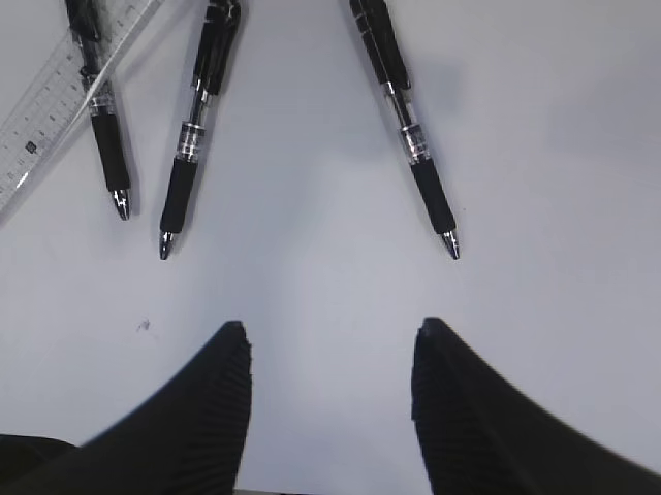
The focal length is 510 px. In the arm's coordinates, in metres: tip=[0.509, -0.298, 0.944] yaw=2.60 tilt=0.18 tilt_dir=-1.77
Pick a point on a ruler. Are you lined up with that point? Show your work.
Ruler: pixel (56, 98)
Where the gripper would land: (339, 203)
Offset right in the picture ≈ -0.143 m
Offset up in the picture ≈ 0.053 m
Picture right, in the arm's axes = (cos(yaw), sin(yaw)) = (cos(2.60), sin(2.60)) = (-0.857, 0.516)
Picture up, in the arm's axes = (-sin(yaw), cos(yaw)) = (-0.516, -0.857)
Move = offset right × picture right + offset up × picture up = -0.143 × (-0.857, 0.516) + 0.053 × (-0.516, -0.857) = (0.095, -0.119) m
New position = tip + move = (0.509, -0.298) + (0.095, -0.119) = (0.604, -0.417) m
Distance to move = √(0.095² + (-0.119)²) = 0.152 m
Lined up (within 0.02 m)? 0.152 ≥ 0.02, so no
